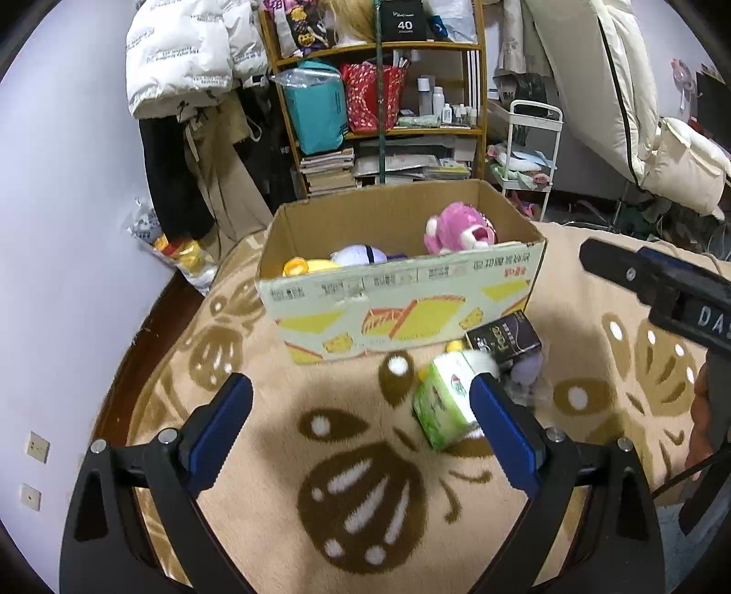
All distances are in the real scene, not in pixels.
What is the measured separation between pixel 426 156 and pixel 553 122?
1.636ft

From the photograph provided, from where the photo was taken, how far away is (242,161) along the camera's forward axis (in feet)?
2.94

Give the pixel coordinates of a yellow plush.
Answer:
[304, 266]

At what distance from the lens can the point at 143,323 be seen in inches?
34.87

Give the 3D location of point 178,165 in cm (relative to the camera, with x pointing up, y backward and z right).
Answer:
(41.9, -68.4, -58.0)

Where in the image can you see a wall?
(55,229)

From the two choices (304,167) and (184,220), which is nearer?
(184,220)

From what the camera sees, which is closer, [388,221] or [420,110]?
[388,221]

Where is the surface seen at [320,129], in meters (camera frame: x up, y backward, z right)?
(0.551, -0.803, -0.133)

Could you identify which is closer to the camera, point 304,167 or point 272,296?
point 272,296

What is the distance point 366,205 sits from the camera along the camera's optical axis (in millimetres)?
314

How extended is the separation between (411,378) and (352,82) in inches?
35.57

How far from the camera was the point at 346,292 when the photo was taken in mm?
211

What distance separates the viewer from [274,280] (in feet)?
0.65

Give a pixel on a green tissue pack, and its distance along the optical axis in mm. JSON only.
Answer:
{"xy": [446, 402], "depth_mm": 171}

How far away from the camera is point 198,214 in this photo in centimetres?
82.9

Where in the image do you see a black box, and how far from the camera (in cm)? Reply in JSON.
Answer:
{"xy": [503, 341], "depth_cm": 23.8}

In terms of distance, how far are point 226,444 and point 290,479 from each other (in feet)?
0.55

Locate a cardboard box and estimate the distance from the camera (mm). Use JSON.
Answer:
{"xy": [402, 297], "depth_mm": 222}

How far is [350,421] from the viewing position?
0.23 meters

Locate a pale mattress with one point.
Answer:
(608, 82)

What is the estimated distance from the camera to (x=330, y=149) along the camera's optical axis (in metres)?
0.87

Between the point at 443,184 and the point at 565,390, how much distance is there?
26.7 cm
